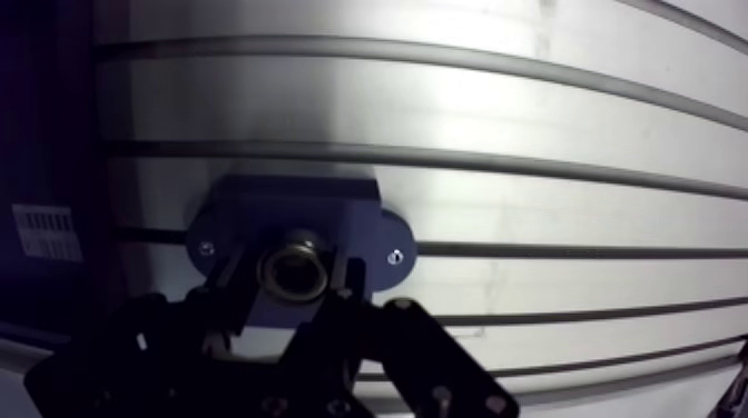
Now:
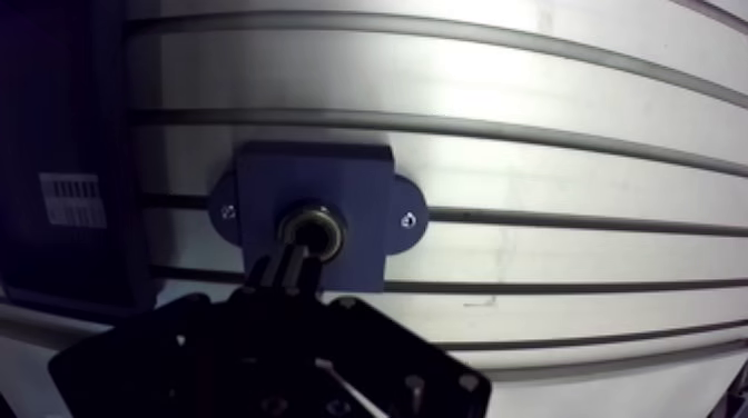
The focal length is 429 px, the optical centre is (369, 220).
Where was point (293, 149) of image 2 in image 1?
[273, 186]
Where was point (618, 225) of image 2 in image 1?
[611, 253]
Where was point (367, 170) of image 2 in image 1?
[352, 206]
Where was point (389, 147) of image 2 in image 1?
[374, 181]
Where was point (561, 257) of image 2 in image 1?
[553, 287]
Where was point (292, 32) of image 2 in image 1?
[270, 59]
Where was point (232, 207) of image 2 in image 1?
[210, 243]
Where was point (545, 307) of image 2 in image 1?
[536, 336]
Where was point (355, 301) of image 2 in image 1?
moved
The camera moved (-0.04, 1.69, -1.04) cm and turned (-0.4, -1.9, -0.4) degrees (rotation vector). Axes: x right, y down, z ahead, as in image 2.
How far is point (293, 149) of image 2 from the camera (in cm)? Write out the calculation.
Match in image 1: (273, 186)
Lens distortion: small
With the camera's turn undone = (273, 186) rotated by (0.4, 1.9, 0.4) degrees = (288, 183)
Parallax in y = 183 - 149 = 34 px
Pixels from centre = 183 - 220 = -37 px
Depth = (focal length * move down - pixels from centre * move ahead) / parallax = (429 * 1.69 - (-37) * (-1.04)) / 34 = (725.01 - 38.48) / 34 = 686.53 / 34 = 20.2 cm
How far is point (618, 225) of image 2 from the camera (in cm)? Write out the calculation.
Match in image 1: (611, 253)
Lens distortion: too large to triangulate
Depth: about 24.5 cm
